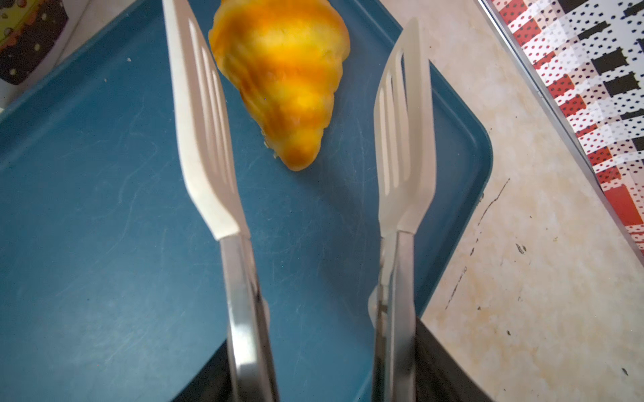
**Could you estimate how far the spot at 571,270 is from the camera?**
261 mm from the camera.

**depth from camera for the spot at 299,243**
About 158 mm.

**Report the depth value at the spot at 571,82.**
It's about 281 mm away.

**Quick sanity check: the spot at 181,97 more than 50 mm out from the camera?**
yes

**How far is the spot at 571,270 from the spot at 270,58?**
375 mm

